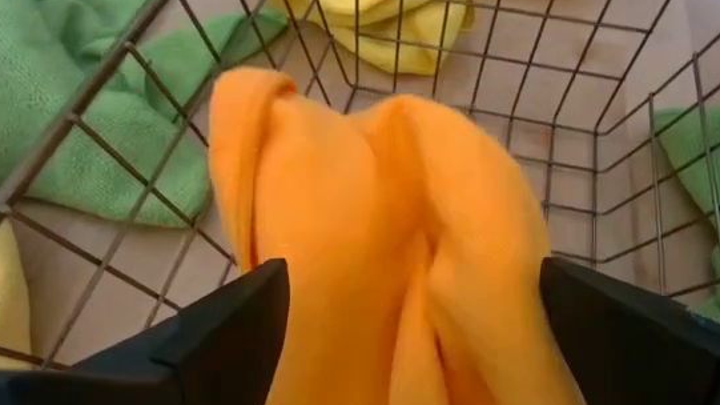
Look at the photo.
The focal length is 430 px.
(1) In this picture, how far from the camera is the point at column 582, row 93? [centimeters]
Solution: 28.3 centimeters or so.
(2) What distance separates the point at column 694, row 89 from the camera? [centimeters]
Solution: The camera is 28.2 centimeters from the point at column 694, row 89.
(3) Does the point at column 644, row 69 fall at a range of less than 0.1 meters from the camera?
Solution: nope
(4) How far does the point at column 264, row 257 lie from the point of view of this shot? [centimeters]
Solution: About 12.9 centimeters from the camera.
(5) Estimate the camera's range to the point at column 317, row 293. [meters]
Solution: 0.126 meters.
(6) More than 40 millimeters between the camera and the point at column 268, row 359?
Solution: yep
